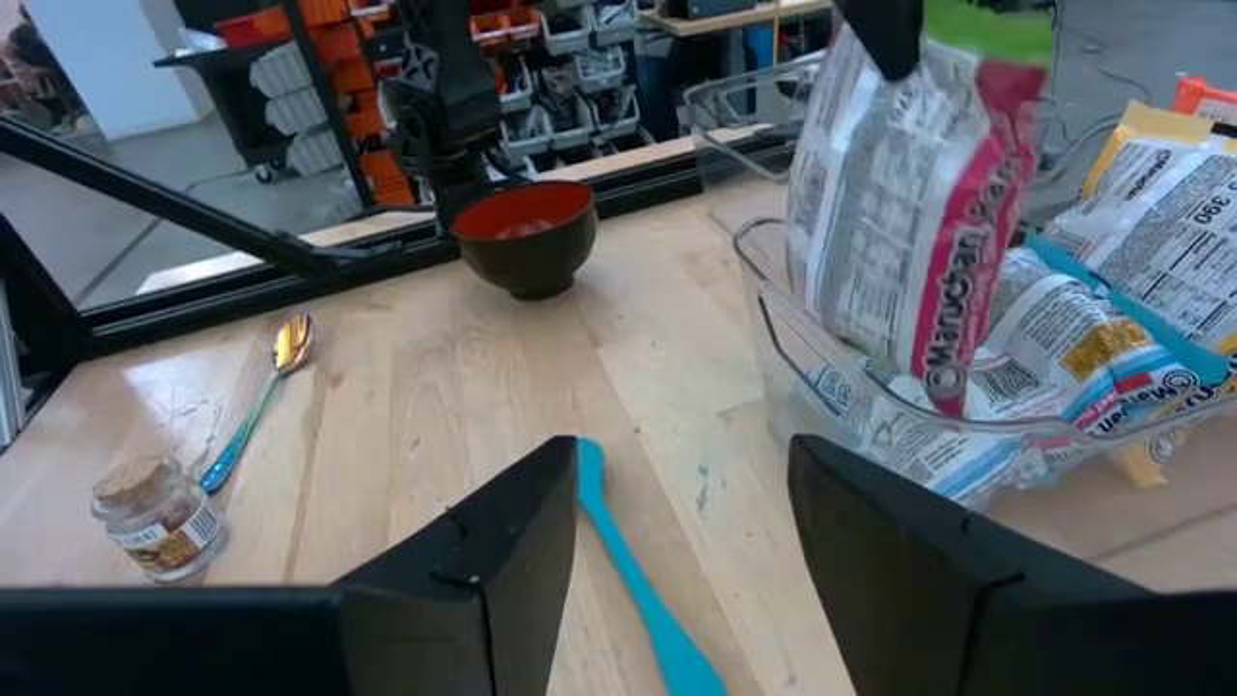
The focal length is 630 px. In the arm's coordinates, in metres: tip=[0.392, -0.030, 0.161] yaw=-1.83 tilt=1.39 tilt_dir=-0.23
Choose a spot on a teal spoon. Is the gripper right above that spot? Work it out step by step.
Teal spoon: pixel (677, 646)
Going straight down, the gripper lands: below the picture
Error right in the picture ≈ -0.017 m
Error up in the picture ≈ 0.062 m
Picture right, in the arm's axes = (cos(yaw), sin(yaw)) = (cos(-1.83), sin(-1.83)) = (-0.256, -0.967)
Picture up, in the arm's axes = (-sin(yaw), cos(yaw)) = (0.967, -0.256)
Move = error right × picture right + error up × picture up = -0.017 × (-0.256, -0.967) + 0.062 × (0.967, -0.256) = (0.064, 0.001) m
Goal = tip + move = (0.392, -0.030) + (0.064, 0.001) = (0.456, -0.029) m
Length of the move = √(0.064² + 0.001²) = 0.064 m
Lined up (within 0.02 m)? 0.064 ≥ 0.02, so no
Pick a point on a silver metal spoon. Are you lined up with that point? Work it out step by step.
Silver metal spoon: pixel (294, 341)
Going straight down, the gripper lands: below the picture
Error right in the picture ≈ -0.287 m
Error up in the picture ≈ 0.327 m
Picture right, in the arm's axes = (cos(yaw), sin(yaw)) = (cos(-1.83), sin(-1.83)) = (-0.256, -0.967)
Picture up, in the arm's axes = (-sin(yaw), cos(yaw)) = (0.967, -0.256)
Move = error right × picture right + error up × picture up = -0.287 × (-0.256, -0.967) + 0.327 × (0.967, -0.256) = (0.390, 0.194) m
Goal = tip + move = (0.392, -0.030) + (0.390, 0.194) = (0.782, 0.164) m
Length of the move = √(0.390² + 0.194²) = 0.436 m
Lined up (within 0.02 m)? 0.436 ≥ 0.02, so no
